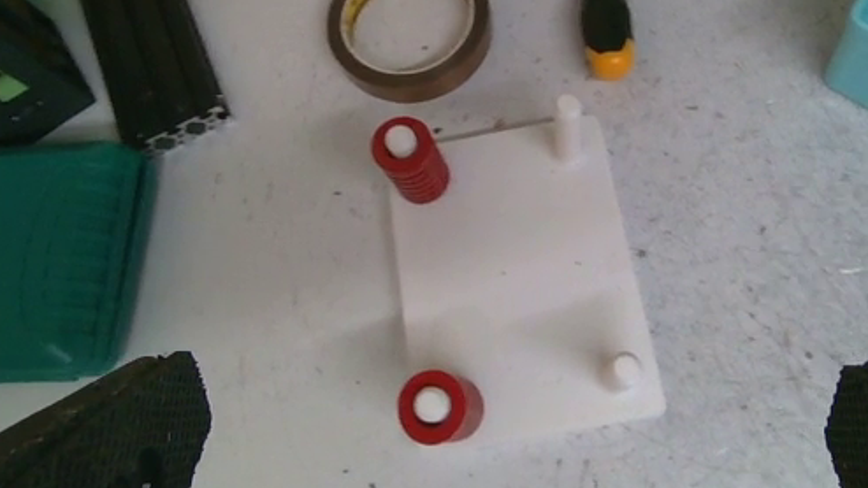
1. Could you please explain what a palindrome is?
A palindrome is a word or phrase that reads the same forwards and backwards, such as "level".
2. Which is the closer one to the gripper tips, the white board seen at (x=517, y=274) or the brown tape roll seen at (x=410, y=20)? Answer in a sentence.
The hand is nearer to either the white board seen at (x=517, y=274) or the brown tape roll seen at (x=410, y=20), and that one is the white board.
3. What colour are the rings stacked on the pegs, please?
The rings are red.
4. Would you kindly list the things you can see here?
I can see a board with pegs, stacks of rings, a roll of tape, a green plastic container, a dark metal-like bar, a black and yellow handle, and part of a light blue object.
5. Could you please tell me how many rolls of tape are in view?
Just one.
